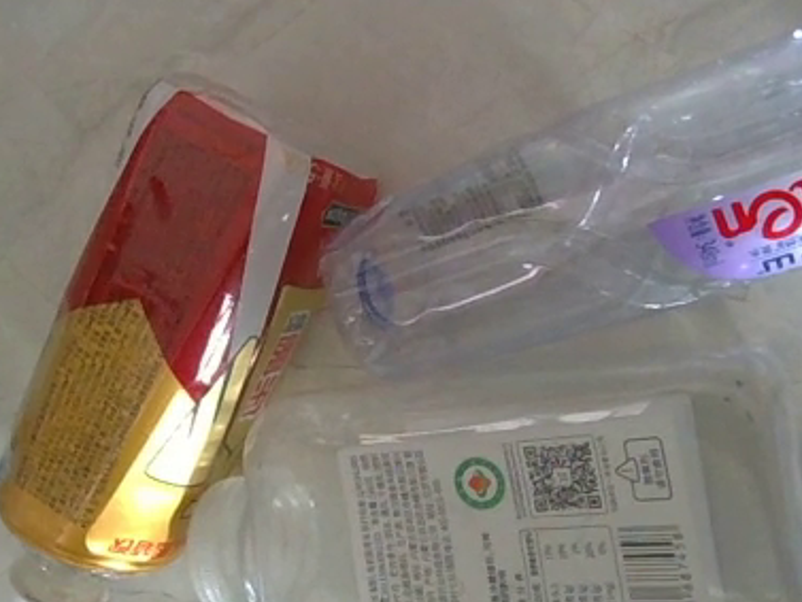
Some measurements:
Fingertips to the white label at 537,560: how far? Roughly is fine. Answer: The distance separating the white label at 537,560 from the fingertips is 11 cm.
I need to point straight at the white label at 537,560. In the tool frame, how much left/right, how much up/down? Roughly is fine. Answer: The in-plane displacement from the gripper axis to the white label at 537,560 amounts to 3 cm to the right and 8 cm down.
